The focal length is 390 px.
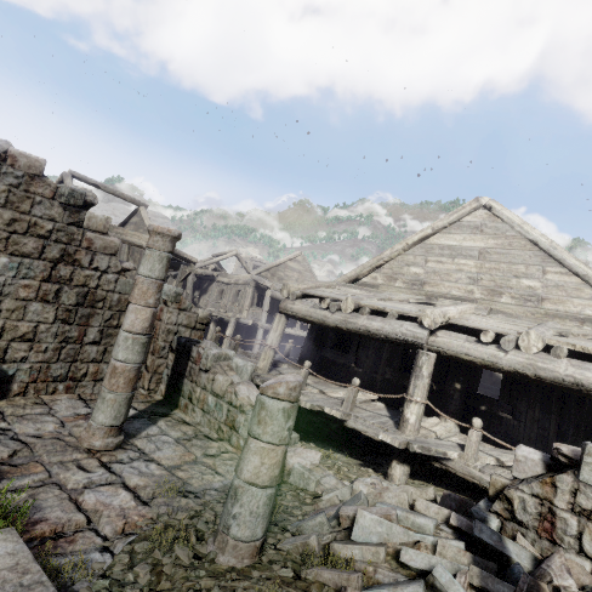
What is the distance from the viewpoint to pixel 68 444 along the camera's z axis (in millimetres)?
6623

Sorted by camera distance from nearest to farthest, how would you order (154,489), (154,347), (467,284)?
(154,489) < (154,347) < (467,284)

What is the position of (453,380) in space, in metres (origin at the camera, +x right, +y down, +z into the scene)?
(3.87, 2.06, 9.80)

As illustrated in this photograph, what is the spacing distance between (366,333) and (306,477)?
12.0ft

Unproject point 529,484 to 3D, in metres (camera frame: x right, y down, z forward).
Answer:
(2.99, 2.40, 5.19)

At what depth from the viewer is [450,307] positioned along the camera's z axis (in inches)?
362

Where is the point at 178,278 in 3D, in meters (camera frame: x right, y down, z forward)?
(-6.35, -0.99, 20.89)

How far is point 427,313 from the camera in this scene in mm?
8579

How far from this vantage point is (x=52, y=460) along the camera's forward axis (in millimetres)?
5988

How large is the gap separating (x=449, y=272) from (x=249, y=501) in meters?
8.67

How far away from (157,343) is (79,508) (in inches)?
207

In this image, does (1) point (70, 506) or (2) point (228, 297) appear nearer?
(1) point (70, 506)

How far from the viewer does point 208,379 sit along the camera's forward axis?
30.2ft

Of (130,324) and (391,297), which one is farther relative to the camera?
(391,297)

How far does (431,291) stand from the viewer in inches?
446

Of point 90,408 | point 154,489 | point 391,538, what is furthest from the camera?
point 90,408

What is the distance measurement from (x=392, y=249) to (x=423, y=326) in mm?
4101

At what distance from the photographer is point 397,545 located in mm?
4839

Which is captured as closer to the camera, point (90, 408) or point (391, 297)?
point (90, 408)

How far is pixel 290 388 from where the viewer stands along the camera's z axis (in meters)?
4.67

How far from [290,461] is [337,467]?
1775 millimetres

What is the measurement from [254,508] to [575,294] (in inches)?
340

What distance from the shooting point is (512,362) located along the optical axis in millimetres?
7553
